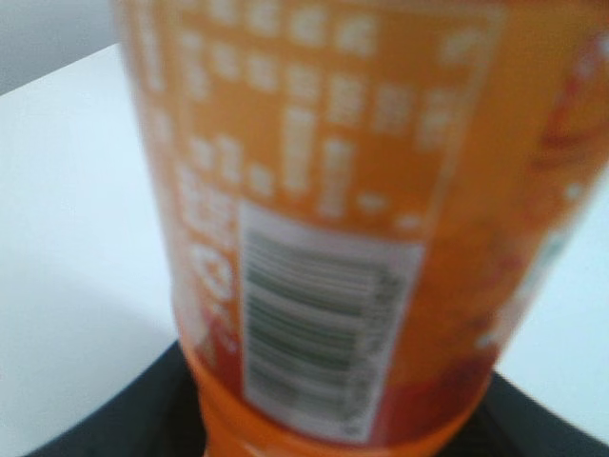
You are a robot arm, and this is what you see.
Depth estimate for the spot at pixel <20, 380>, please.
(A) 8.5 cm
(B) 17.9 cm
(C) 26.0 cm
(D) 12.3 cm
B
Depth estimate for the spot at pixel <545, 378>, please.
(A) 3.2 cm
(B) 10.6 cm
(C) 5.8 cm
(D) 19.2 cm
D
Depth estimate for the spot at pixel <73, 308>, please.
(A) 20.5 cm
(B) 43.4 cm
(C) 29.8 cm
A
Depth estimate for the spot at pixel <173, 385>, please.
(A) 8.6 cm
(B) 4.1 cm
A
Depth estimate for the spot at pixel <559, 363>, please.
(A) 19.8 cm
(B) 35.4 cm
A
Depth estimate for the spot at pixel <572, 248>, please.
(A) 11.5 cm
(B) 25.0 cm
B
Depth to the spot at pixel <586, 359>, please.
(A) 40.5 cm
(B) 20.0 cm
B
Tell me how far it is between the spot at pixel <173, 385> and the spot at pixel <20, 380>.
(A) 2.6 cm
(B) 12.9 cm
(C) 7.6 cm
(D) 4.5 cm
B
